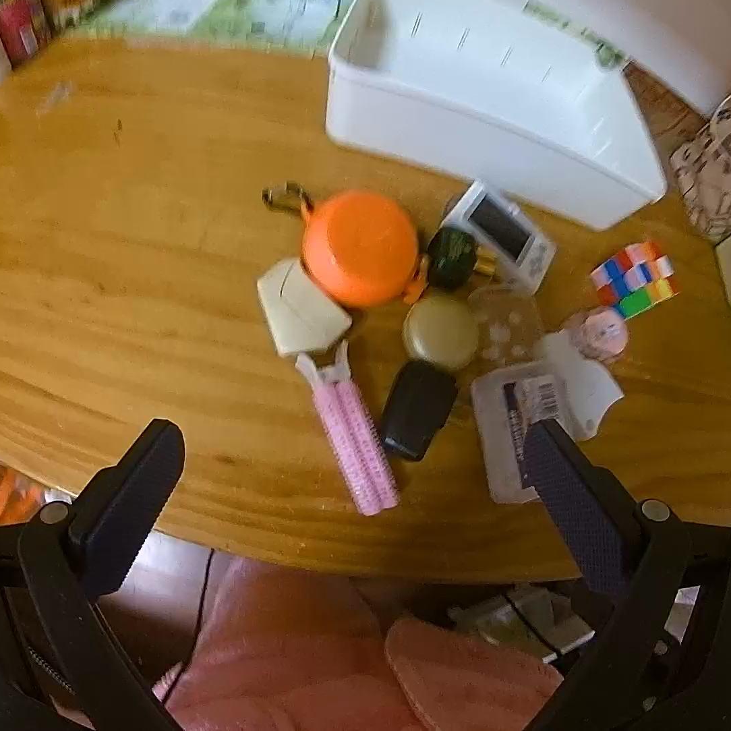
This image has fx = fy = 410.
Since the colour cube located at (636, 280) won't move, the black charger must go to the right in the image to meet it.
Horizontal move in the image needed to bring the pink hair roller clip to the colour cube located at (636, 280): right.
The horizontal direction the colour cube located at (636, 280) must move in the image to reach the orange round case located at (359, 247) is left.
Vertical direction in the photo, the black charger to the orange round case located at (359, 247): up.
